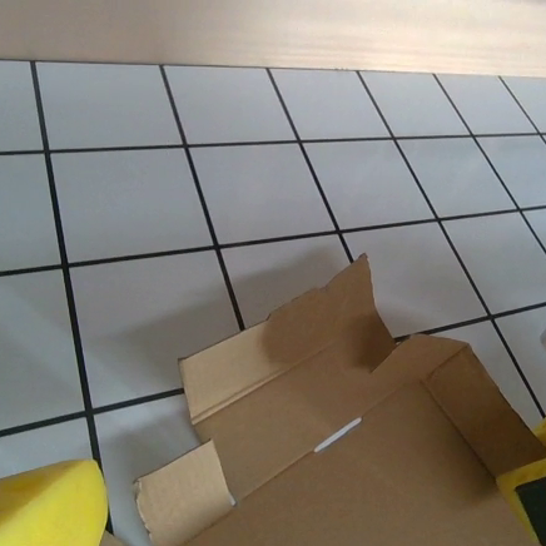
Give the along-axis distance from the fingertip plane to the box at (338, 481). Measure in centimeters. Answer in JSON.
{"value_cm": 15.2}
